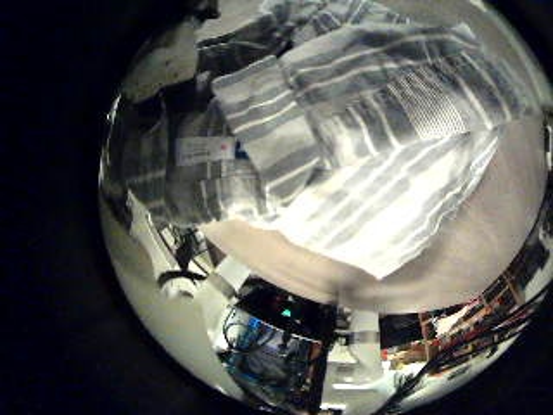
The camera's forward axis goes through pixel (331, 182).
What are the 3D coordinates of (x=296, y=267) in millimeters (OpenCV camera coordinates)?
(-64, 152, 204)

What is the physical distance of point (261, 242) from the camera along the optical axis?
0.199 m

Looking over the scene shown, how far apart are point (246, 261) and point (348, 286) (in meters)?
0.231

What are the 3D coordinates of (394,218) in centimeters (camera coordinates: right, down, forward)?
(6.4, 3.7, 12.2)

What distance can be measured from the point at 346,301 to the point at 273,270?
0.176 meters

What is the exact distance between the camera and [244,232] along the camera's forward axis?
0.654 feet

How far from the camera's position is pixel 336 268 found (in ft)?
0.621

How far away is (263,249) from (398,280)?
0.253m

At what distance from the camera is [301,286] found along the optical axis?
225 mm

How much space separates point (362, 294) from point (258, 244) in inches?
8.94

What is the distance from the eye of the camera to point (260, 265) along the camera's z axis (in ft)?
0.743

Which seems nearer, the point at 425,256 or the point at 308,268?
the point at 425,256

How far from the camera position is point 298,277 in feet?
0.706

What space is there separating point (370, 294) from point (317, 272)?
0.417ft

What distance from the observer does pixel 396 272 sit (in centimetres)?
17.6

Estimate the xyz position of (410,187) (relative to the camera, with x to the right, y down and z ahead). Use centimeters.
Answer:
(7.6, 0.5, 11.4)

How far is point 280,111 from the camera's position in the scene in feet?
0.349

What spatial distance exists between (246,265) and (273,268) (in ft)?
0.306

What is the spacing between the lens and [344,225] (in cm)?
13.4

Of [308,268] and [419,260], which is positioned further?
[308,268]
